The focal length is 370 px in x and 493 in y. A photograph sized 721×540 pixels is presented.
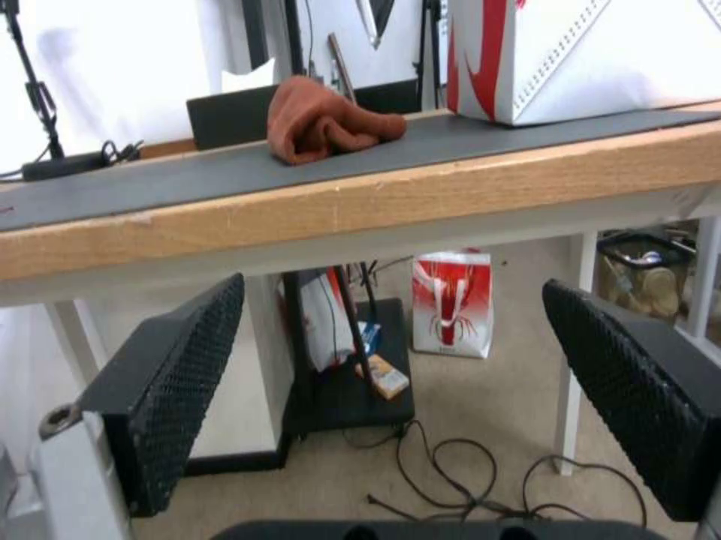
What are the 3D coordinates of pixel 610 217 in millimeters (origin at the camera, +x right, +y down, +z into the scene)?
(173, -28, 253)

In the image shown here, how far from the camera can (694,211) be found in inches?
9.86

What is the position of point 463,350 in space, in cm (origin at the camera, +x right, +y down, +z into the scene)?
(39.5, 23.0, 141.0)

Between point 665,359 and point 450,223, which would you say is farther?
point 450,223

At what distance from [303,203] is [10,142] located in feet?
3.969

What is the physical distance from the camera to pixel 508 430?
1.103 m

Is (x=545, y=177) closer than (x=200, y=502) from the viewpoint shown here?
Yes

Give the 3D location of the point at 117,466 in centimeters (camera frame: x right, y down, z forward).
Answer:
(-4.4, 2.7, 6.6)

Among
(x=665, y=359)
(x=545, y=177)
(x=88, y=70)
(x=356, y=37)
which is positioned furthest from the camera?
(x=356, y=37)

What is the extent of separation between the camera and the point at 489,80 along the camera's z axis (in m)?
0.378

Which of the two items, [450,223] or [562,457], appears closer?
[450,223]

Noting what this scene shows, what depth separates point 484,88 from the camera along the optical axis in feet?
1.299

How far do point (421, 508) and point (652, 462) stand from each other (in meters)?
0.984

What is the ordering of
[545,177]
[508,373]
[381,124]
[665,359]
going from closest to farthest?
[665,359] < [545,177] < [381,124] < [508,373]

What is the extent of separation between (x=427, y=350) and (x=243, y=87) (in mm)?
974

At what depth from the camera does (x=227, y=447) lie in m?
1.057

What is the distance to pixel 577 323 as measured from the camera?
111 mm

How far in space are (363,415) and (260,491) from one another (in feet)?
1.095

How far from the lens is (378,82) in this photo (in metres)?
2.768

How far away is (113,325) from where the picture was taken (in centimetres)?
97.8

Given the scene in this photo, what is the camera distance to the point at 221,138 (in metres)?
0.770

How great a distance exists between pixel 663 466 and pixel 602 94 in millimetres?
327

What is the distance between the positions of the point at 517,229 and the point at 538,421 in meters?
1.028
